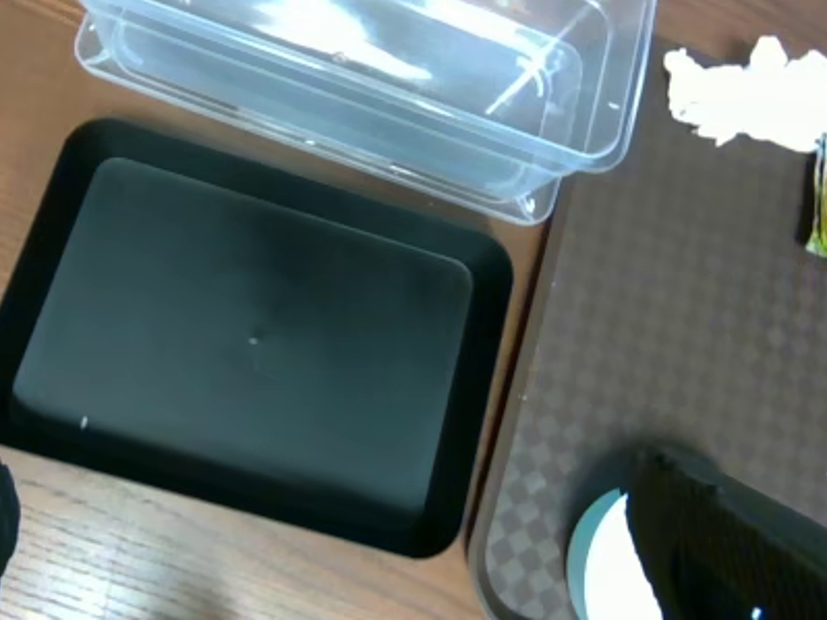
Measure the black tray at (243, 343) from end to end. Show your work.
True size ~ 28.2 cm
Opposite edges: (14, 270), (485, 401)
Apparent size = sqrt((485 - 14)**2 + (401 - 270)**2) = 489 px
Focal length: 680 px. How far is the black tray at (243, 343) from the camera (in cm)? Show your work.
Depth = focal length * true size / apparent size = 680 * 28.2 / 489 = 39.2 cm
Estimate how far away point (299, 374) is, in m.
0.40
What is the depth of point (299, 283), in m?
0.41
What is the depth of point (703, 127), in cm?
47.1
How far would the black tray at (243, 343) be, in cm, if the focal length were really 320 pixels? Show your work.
Depth = focal length * true size / apparent size = 320 * 28.2 / 489 = 18.5 cm
